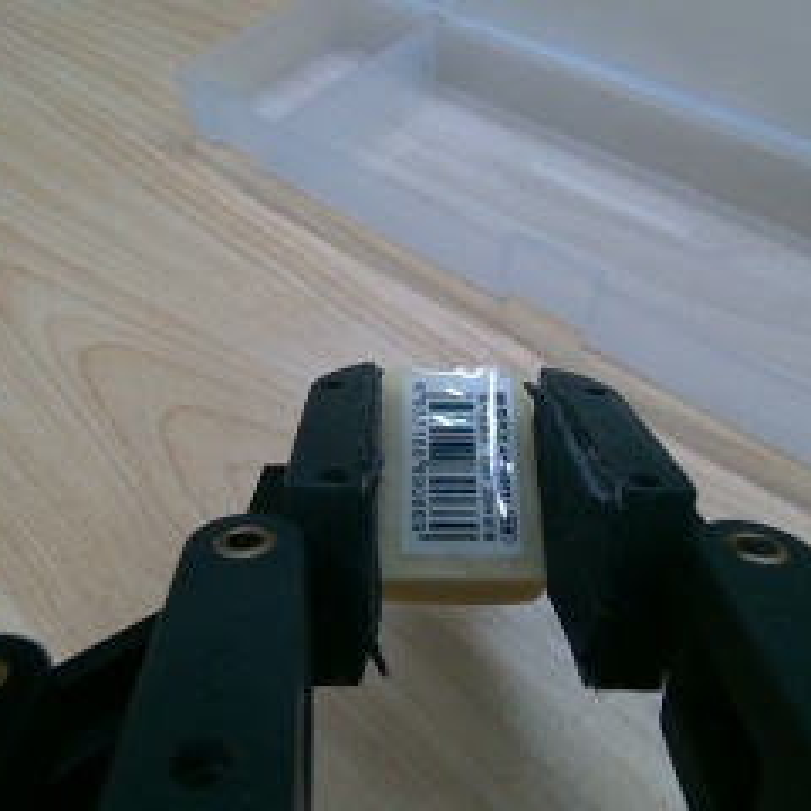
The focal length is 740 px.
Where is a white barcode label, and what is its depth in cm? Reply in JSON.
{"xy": [461, 464], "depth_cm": 9.8}
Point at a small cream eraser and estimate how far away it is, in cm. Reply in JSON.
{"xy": [461, 522], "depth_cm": 9.4}
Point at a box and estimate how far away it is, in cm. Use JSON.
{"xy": [785, 184], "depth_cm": 18.6}
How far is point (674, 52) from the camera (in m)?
0.20
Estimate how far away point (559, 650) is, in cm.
12.8
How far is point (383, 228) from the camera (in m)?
0.19
